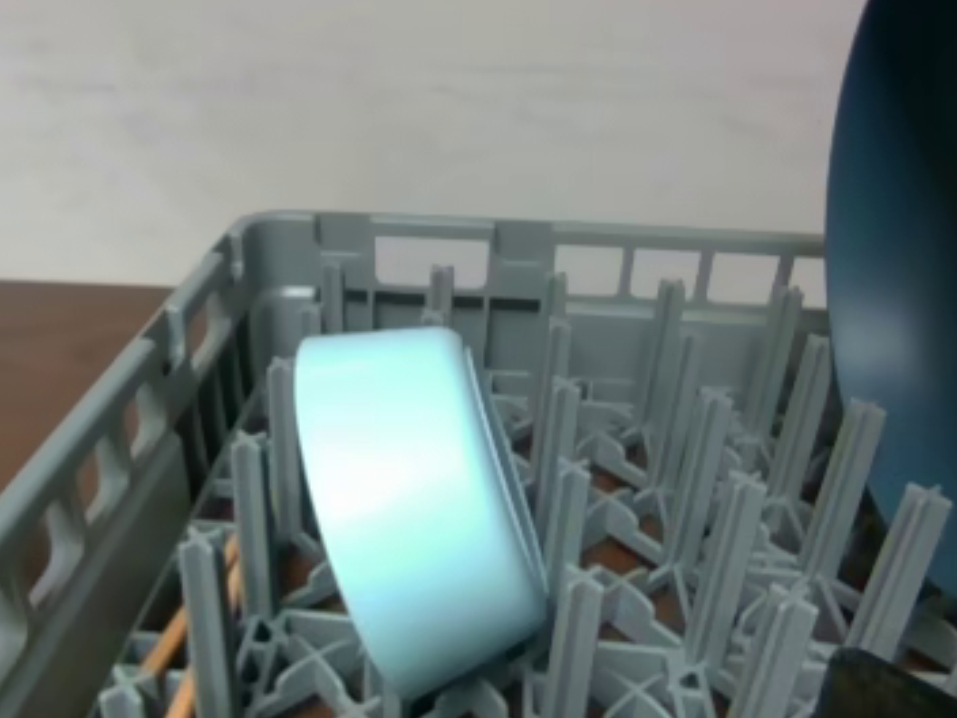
Operator: What does the bowl at <417, 512> measure lengthwise (inches)?
Robot: 4.1
Operator: What's the bowl at <417, 512>'s width (inches)?
Robot: 2.2
Operator: Where along the depth axis is the bowl at <417, 512>, counting from the camera (inches)?
Robot: 9.1
